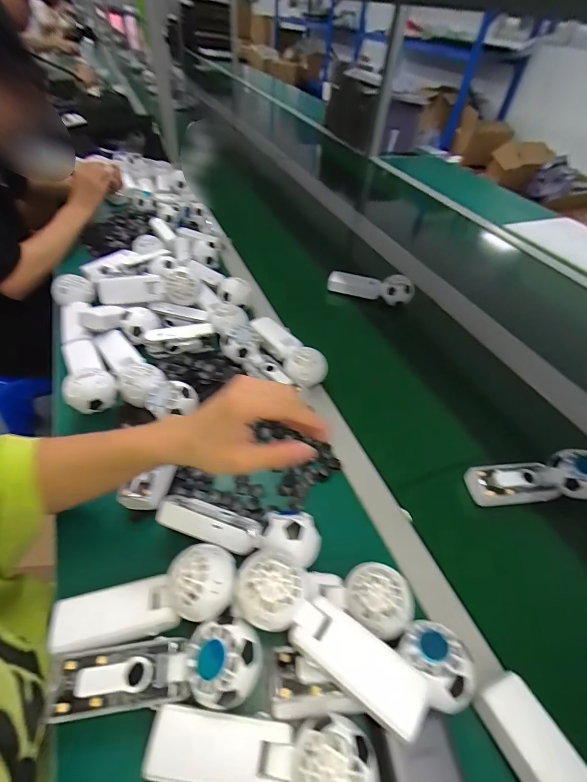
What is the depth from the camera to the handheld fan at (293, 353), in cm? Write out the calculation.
Edges: (250, 325), (326, 377)
Actual size parallel to the image plane ≈ 15.3 cm
Size in pixels = √((326 − 250)² + (377 − 325)²) = 92 px
Focal length ≈ 360 px
Distance from the camera = focal length × actual size / size in pixels = 360 × 15.3 / 92 = 59.9 cm
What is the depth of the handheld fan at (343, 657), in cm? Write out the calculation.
Edges: (240, 567), (427, 712)
Actual size parallel to the image plane ≈ 19.7 cm
Size in pixels = √((427 − 240)² + (712 − 567)²) = 237 px
Distance from the camera = focal length × actual size / size in pixels = 360 × 19.7 / 237 = 29.9 cm
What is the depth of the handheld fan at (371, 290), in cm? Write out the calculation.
Edges: (326, 286), (414, 291)
Actual size parallel to the image plane ≈ 18.7 cm
Size in pixels = √((414 − 326)² + (291 − 286)²) = 88 px
Distance from the camera = focal length × actual size / size in pixels = 360 × 18.7 / 88 = 76.5 cm
